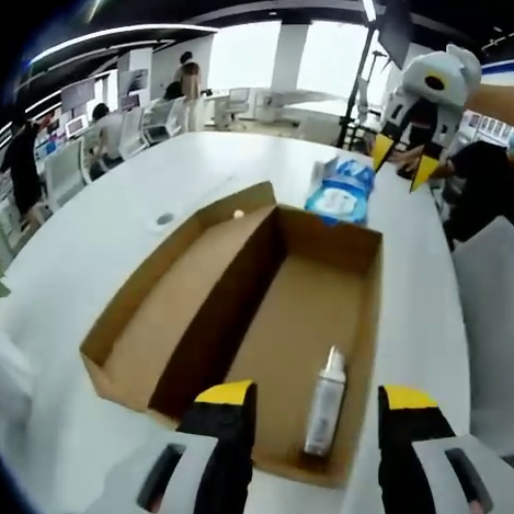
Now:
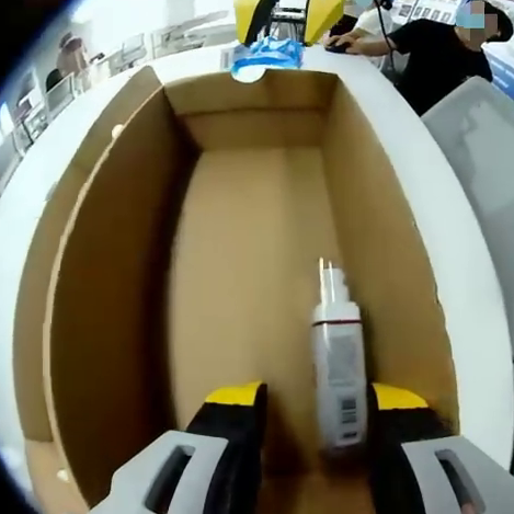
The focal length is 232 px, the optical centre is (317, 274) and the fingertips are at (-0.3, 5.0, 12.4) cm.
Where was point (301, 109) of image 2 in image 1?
[356, 250]
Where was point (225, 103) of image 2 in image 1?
[311, 232]
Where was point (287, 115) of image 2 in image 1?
[347, 251]
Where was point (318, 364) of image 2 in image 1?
[315, 400]
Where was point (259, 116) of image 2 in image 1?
[330, 245]
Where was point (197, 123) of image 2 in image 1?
[291, 236]
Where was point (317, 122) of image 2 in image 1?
[365, 261]
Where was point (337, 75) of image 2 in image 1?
[382, 235]
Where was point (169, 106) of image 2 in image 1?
[276, 219]
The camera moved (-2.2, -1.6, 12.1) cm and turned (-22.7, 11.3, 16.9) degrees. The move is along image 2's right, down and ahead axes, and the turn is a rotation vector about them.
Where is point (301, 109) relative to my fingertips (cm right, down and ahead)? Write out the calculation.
Same point in image 1: (356, 250)
Lens distortion: too large to triangulate
Estimated depth ≈ 16.7 cm
Right of the camera ≈ -1.4 cm
Down from the camera ≈ -14.6 cm
From the fingertips = (right, down, depth) - fingertips = (-1.4, -14.6, 16.7) - (-0.3, 5.0, 12.4) = (-1.1, -19.6, 4.3) cm
Would the fingertips close on that exact spot? no
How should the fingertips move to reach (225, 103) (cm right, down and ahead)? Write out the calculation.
Same point in image 1: (311, 232)
Lens distortion: too large to triangulate
Estimated depth ≈ 14.7 cm
Right of the camera ≈ -7.9 cm
Down from the camera ≈ -14.6 cm
From the fingertips = (right, down, depth) - fingertips = (-7.9, -14.6, 14.7) - (-0.3, 5.0, 12.4) = (-7.6, -19.6, 2.3) cm
Would the fingertips close on that exact spot? no
